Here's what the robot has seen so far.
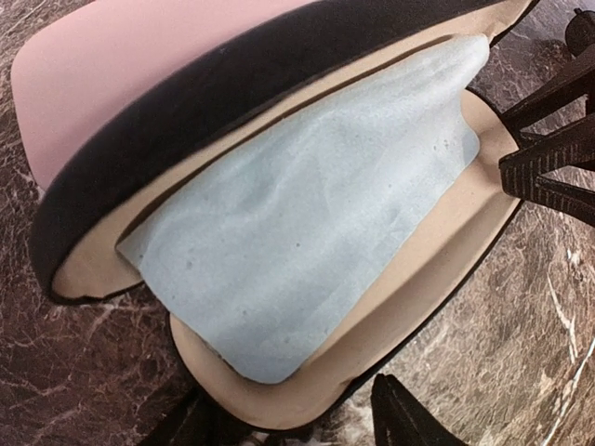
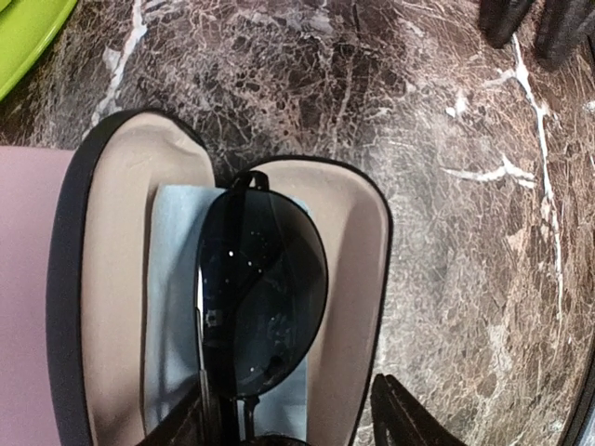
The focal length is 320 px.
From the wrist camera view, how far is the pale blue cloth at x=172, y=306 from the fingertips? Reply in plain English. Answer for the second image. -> Estimated at 4.8 centimeters.
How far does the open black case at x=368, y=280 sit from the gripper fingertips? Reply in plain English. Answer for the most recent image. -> Close to 4.7 centimeters.
